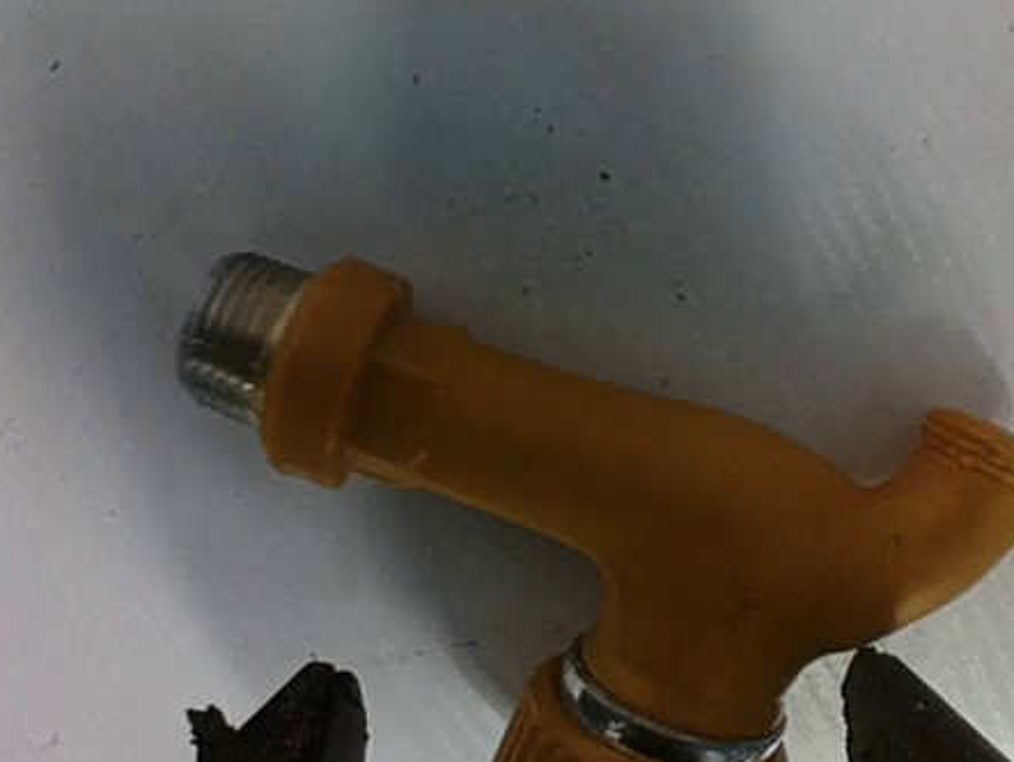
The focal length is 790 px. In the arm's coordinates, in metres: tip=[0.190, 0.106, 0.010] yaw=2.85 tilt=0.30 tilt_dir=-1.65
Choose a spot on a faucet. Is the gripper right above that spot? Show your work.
Faucet: at (744, 558)
Where the gripper would land: (615, 704)
Offset right in the picture ≈ 0.015 m
Offset up in the picture ≈ 0.023 m
Picture right, in the arm's axes = (cos(yaw), sin(yaw)) = (cos(2.85), sin(2.85)) = (-0.958, 0.287)
Picture up, in the arm's axes = (-sin(yaw), cos(yaw)) = (-0.287, -0.958)
Move = offset right × picture right + offset up × picture up = 0.015 × (-0.958, 0.287) + 0.023 × (-0.287, -0.958) = (-0.021, -0.018) m
New position = tip + move = (0.190, 0.106) + (-0.021, -0.018) = (0.169, 0.088) m
Distance to move = √((-0.021)² + (-0.018)²) = 0.028 m
Lined up (within 0.02 m)? 0.028 ≥ 0.02, so no
